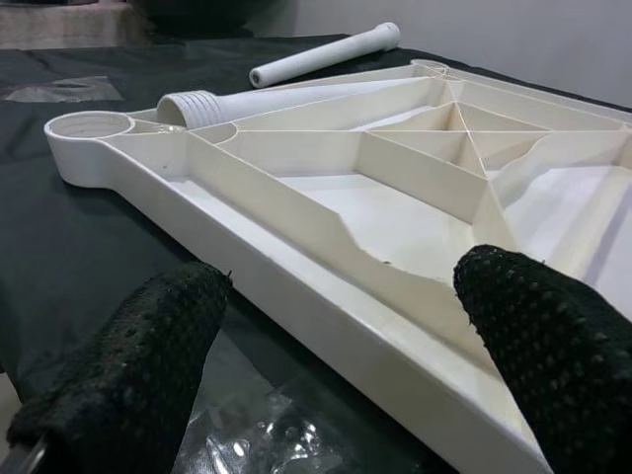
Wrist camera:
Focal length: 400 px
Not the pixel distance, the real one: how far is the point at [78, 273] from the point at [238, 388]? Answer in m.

about 0.095 meters

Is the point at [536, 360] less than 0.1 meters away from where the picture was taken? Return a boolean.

true

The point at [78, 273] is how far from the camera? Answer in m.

about 0.176 meters

